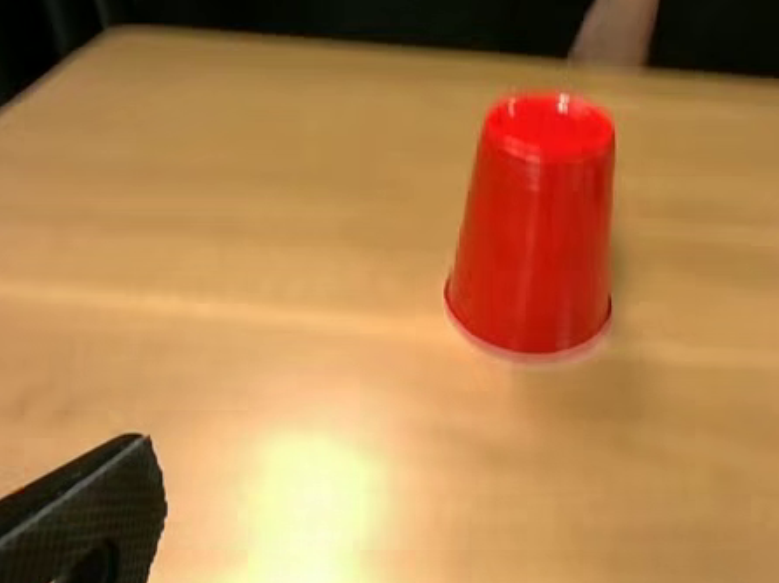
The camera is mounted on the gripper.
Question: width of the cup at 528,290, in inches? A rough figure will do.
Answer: about 3 in

